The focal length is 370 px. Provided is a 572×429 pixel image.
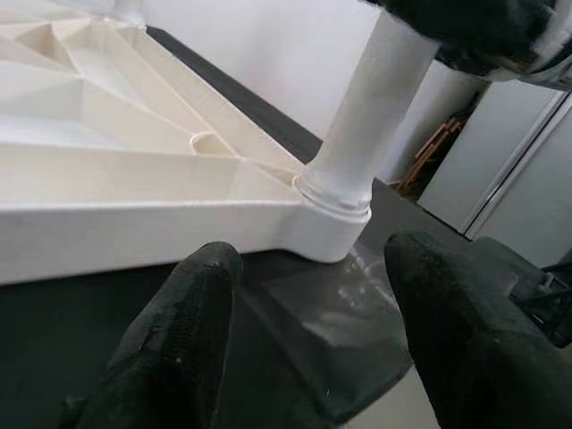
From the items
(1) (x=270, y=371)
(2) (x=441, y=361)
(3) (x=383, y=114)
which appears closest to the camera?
(2) (x=441, y=361)

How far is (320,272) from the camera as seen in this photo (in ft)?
0.78

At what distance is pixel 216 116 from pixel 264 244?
0.15 metres

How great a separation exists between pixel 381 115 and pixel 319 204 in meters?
0.06

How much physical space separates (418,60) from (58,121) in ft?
0.80

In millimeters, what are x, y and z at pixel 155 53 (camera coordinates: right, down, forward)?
(-162, -197, 450)

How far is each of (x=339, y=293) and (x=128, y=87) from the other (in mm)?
295

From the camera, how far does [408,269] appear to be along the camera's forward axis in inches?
3.34

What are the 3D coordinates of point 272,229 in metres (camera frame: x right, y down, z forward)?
(-0.009, 0.009, 0.218)

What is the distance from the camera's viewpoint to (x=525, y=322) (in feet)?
0.20

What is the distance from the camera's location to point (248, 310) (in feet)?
0.61

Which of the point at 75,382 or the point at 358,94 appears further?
the point at 358,94

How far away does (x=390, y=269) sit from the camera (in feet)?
0.32

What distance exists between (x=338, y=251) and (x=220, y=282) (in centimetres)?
16.7

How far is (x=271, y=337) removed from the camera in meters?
0.17

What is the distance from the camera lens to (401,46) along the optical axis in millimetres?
187

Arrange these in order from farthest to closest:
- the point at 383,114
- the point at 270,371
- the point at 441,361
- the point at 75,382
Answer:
1. the point at 383,114
2. the point at 270,371
3. the point at 75,382
4. the point at 441,361

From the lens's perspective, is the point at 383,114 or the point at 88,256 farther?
the point at 383,114

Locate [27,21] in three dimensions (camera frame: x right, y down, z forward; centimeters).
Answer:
(-24.3, -17.9, 34.4)

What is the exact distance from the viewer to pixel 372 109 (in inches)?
7.97

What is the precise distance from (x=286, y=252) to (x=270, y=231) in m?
0.03

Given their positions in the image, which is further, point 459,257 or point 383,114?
point 383,114

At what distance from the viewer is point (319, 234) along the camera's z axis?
9.15 inches
